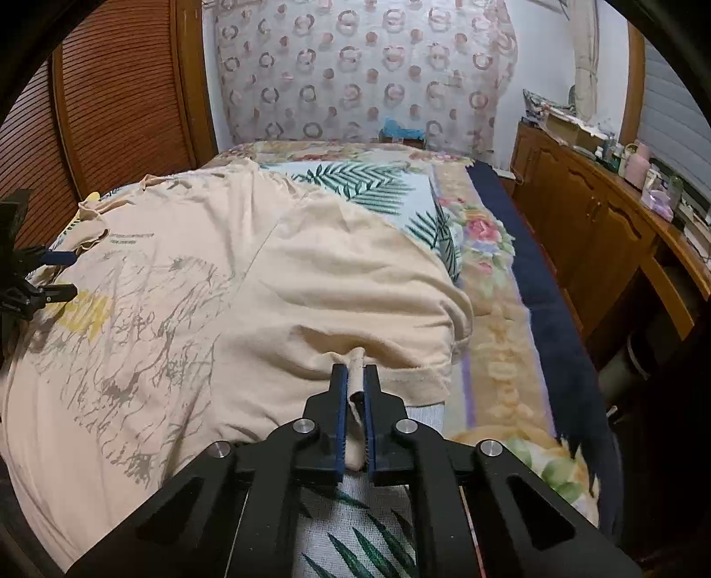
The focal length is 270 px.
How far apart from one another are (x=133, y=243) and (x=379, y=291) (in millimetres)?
254

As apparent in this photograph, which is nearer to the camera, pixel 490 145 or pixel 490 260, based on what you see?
pixel 490 260

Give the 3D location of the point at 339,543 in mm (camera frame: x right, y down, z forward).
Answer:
(-5, 97, 88)

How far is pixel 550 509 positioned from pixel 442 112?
215.6cm

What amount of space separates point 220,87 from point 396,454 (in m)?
2.613

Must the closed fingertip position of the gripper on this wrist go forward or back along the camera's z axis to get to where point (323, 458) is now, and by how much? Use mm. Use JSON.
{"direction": "back", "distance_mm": 58}

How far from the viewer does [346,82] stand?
1544 mm

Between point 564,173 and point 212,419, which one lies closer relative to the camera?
point 212,419

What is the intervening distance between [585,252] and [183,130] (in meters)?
2.013

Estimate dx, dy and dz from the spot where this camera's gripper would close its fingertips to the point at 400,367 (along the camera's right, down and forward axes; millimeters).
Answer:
(24, -6, 13)

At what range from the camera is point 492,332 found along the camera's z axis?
0.505 metres

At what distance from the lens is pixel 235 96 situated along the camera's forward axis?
166.7cm

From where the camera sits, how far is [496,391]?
0.424 meters

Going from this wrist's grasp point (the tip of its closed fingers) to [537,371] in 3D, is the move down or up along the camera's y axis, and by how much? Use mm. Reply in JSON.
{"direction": "down", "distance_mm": 83}

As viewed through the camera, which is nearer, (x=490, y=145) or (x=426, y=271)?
(x=426, y=271)

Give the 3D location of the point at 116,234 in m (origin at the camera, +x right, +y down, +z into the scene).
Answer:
(-0.281, -0.087, 0.245)

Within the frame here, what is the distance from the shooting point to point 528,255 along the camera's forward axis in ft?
2.225

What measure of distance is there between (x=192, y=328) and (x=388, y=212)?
0.645 feet

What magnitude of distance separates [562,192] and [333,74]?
65.33 inches

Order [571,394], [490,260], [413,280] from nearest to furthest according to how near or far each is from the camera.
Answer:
[413,280]
[571,394]
[490,260]

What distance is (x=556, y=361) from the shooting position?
456mm

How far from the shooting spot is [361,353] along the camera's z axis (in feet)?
0.468

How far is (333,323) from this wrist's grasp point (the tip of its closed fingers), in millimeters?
40

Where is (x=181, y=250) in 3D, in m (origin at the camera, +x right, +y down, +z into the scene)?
(-0.145, -0.049, 0.209)

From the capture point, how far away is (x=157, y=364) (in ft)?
0.430

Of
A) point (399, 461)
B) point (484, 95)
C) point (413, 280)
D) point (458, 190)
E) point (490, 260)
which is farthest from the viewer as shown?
point (484, 95)

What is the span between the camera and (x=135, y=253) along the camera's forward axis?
21.1 centimetres
